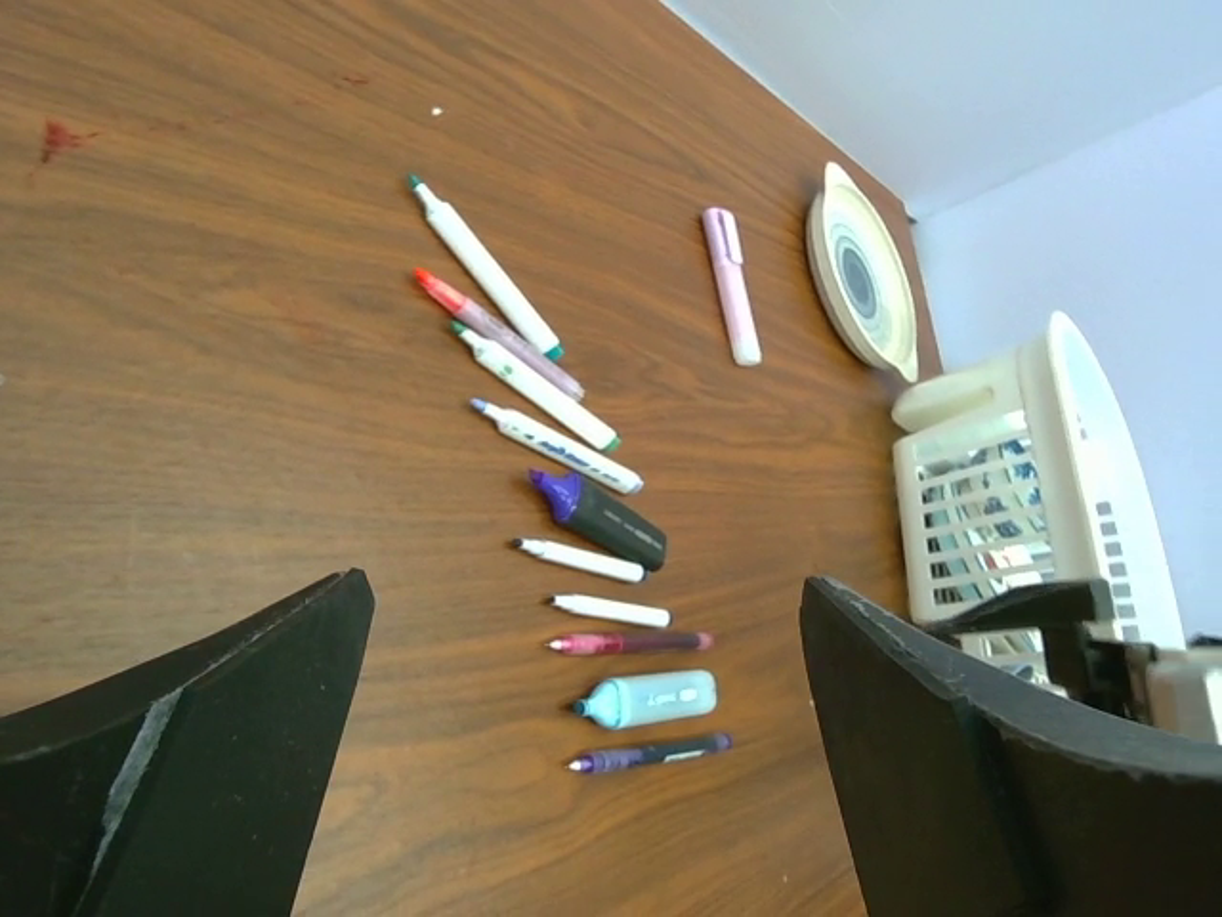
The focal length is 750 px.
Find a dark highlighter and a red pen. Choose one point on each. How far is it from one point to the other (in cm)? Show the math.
Dark highlighter: at (583, 507), depth ≈ 36.3 cm
Red pen: at (455, 304), depth ≈ 34.5 cm
Difference across the image ≈ 11.1 cm
Depth difference = 36.3 - 34.5 = 1.8 cm
Straight-line distance = sqrt(difference across the image^2 + depth difference^2) = sqrt(11.1^2 + 1.8^2) = 11.2 cm
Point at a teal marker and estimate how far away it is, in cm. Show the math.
Pixel: (443, 218)
Opposite edges: (408, 175), (556, 358)
Apparent size = sqrt((556 - 408)^2 + (358 - 175)^2) = 235 px
Actual size ≈ 11.1 cm
Distance from the camera = focal length * actual size / apparent size = 750 * 11.1 / 235 = 35.4 cm
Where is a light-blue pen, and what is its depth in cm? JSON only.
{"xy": [625, 702], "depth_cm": 35.6}
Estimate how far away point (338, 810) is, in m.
0.261
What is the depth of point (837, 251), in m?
0.703
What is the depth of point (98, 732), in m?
0.072
